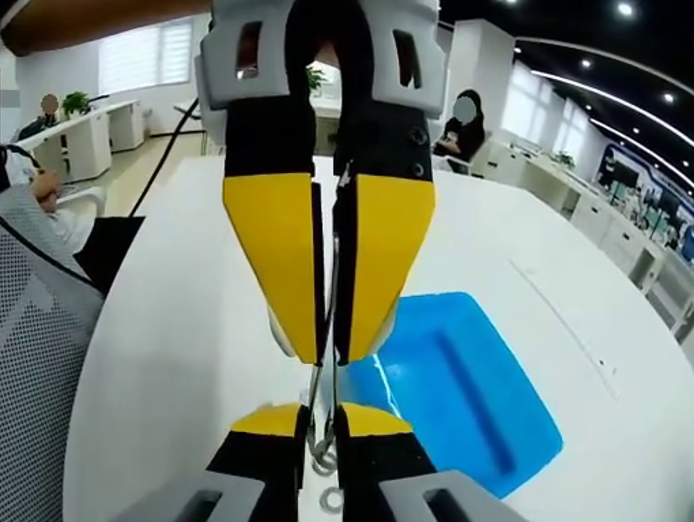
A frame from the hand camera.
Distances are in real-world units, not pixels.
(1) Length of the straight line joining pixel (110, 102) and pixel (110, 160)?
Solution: Approximately 151.5 cm
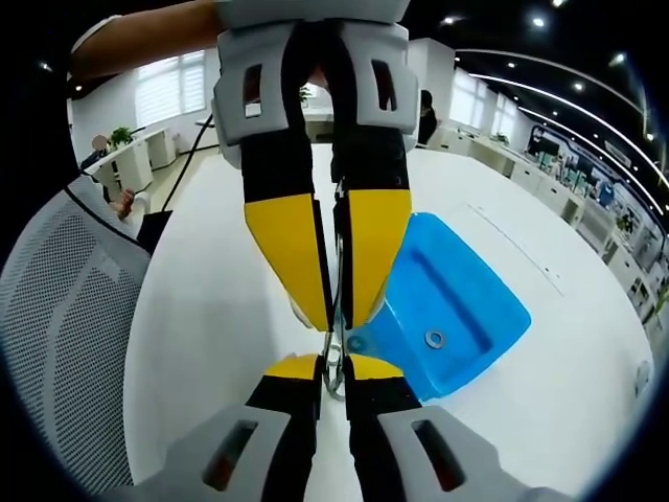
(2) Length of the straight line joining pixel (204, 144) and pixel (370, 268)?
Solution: Approximately 466.0 cm
